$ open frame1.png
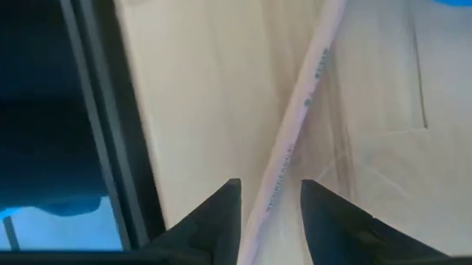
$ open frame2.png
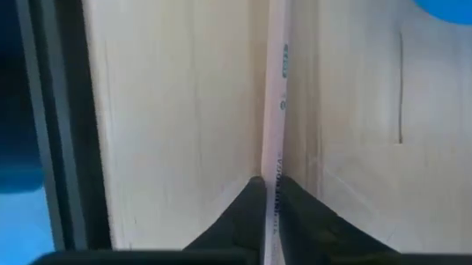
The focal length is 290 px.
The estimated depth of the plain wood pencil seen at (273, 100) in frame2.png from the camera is 8.8cm.
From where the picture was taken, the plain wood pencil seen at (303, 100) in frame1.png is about 10.9cm away.
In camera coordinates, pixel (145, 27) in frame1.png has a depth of 13.7cm.
